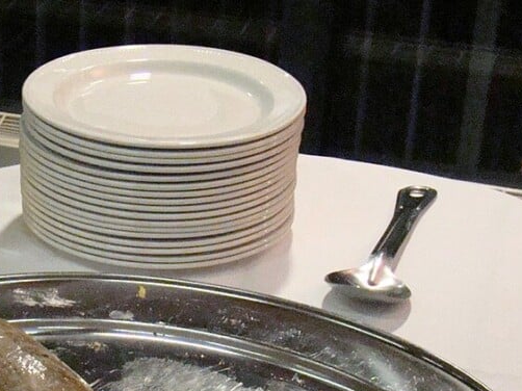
Input: Estimate the distance from the camera to the spoon. [m] Just the number.
Output: 1.41
Input: Work out how far the white plate near (x=163, y=96) is from the camera's viewpoint. [m] Just the number.
Output: 1.51
Input: What depth does the camera see the spot at (x=50, y=224) at? [m] Just the number.
Output: 1.42
